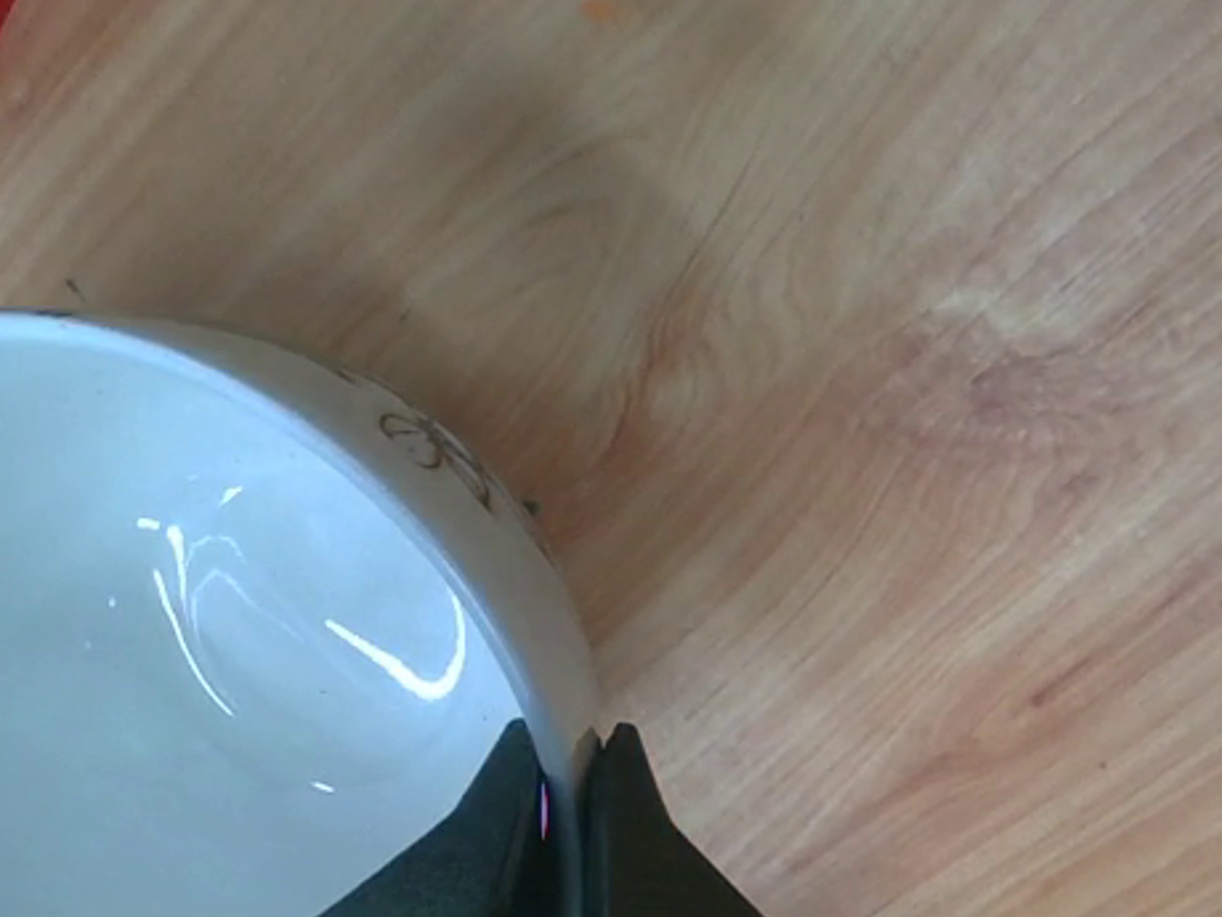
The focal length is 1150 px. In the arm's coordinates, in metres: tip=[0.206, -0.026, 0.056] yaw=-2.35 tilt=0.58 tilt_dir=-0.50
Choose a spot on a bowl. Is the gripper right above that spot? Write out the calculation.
Bowl: at (139, 623)
Spot straight below the gripper: (635, 635)
Error right in the image ≈ -0.078 m
Error up in the image ≈ 0.005 m
Image right, in the arm's axes = (cos(yaw), sin(yaw)) = (cos(-2.35), sin(-2.35)) = (-0.703, -0.711)
Image up, in the arm's axes = (-sin(yaw), cos(yaw)) = (0.711, -0.703)
Move = error right × image right + error up × image up = -0.078 × (-0.703, -0.711) + 0.005 × (0.711, -0.703) = (0.058, 0.052) m
New position = tip + move = (0.206, -0.026) + (0.058, 0.052) = (0.264, 0.026) m
Length of the move = √(0.058² + 0.052²) = 0.078 m
Lined up (within 0.02 m)? 0.078 ≥ 0.02, so no
